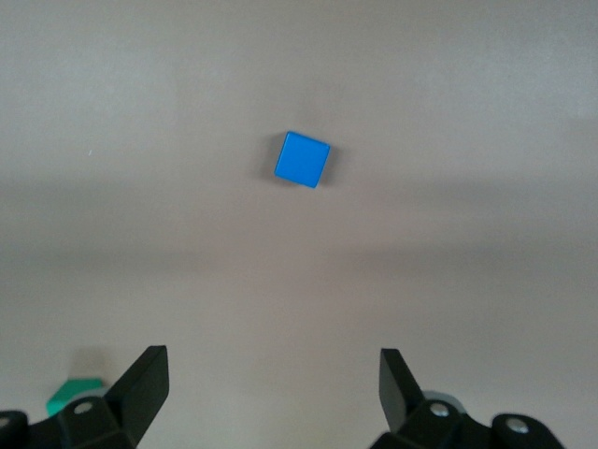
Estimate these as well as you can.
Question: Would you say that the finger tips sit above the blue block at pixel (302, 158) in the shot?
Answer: No.

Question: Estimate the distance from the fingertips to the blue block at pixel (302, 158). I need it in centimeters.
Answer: The gap is 26.6 centimetres.

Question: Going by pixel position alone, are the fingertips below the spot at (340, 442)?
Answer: No.

